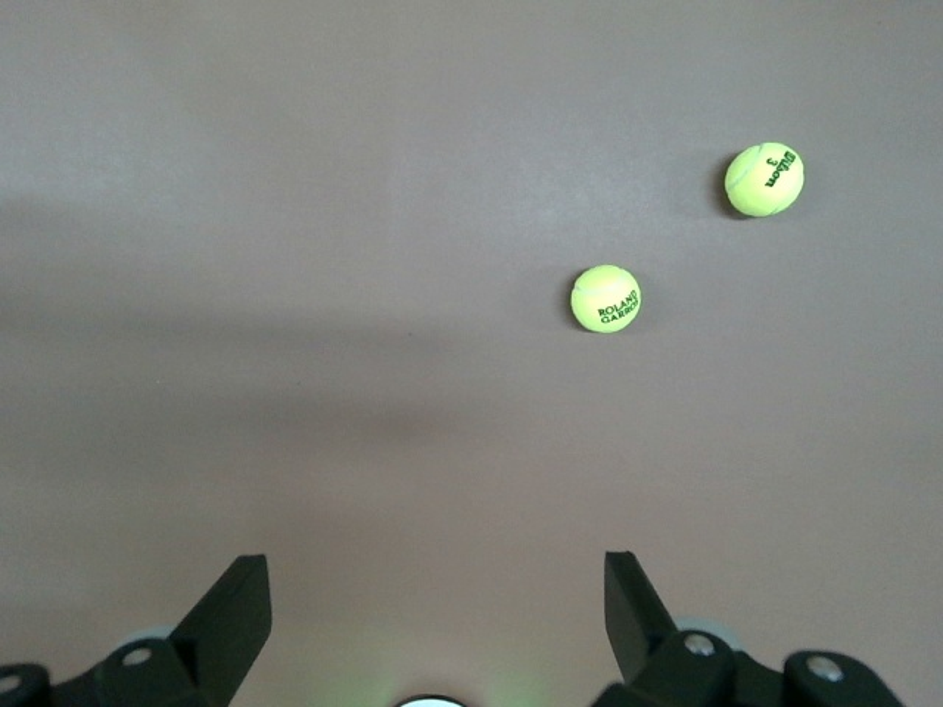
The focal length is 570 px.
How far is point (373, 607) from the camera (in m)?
0.69
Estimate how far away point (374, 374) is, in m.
0.63
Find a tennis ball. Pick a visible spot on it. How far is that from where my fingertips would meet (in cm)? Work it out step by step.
Where the fingertips would meet: pixel (437, 563), depth ≈ 16.4 cm
Tennis ball: pixel (763, 180), depth ≈ 53.2 cm
Forward = object depth - fingertip depth = 53.2 - 16.4 = 36.8 cm
Right of the fingertips ≈ 28.3 cm
Down from the fingertips ≈ -22.5 cm
Distance = sqrt(forward^2 + right^2 + down^2) = sqrt(36.8^2 + 28.3^2 + (-22.5)^2) = 51.6 cm
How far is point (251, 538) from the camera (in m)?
0.67
